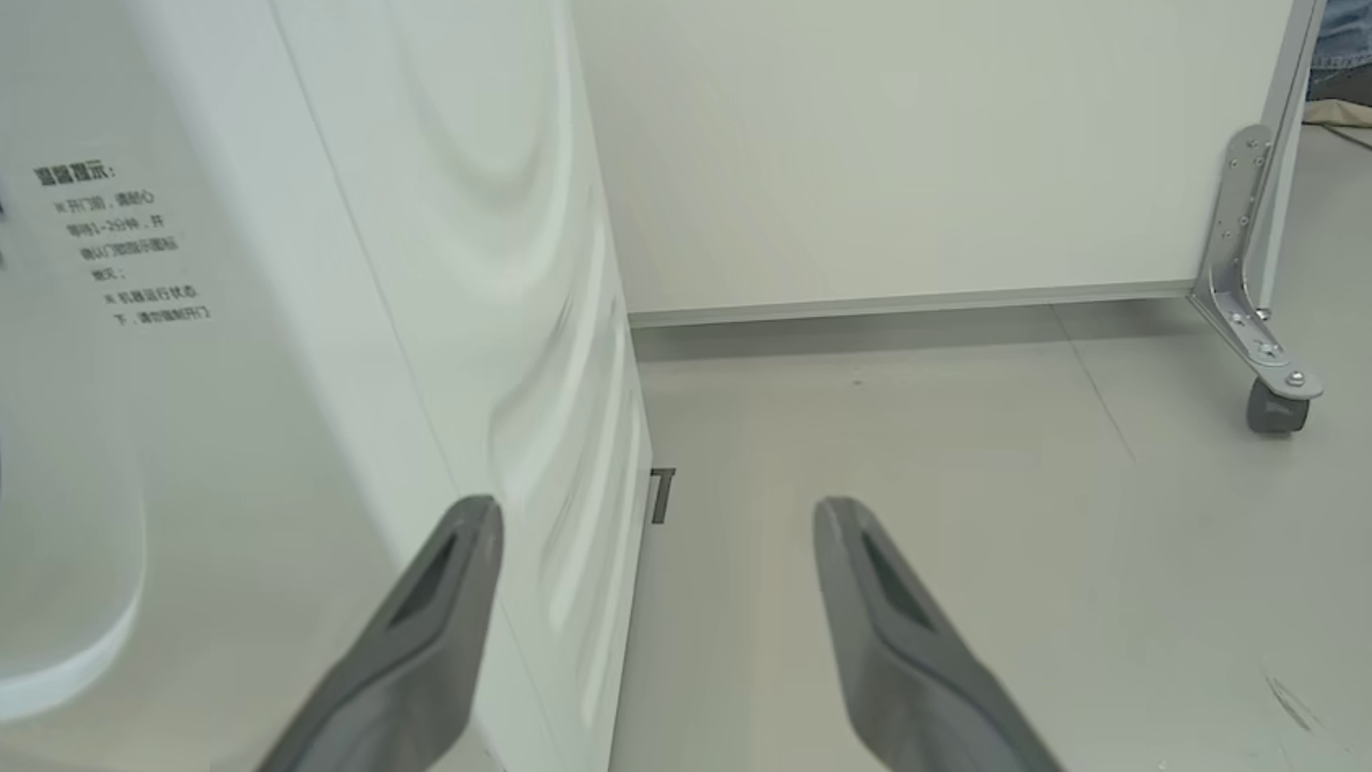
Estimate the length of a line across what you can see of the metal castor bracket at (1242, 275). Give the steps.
Physical size ≈ 25.6 cm
Edge pixels: (1222, 167), (1273, 434)
Size in pixels = √((1273 − 1222)² + (434 − 167)²) = 272 px
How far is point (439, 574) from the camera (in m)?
0.10
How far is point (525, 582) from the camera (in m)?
0.40
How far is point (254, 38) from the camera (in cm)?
20.8
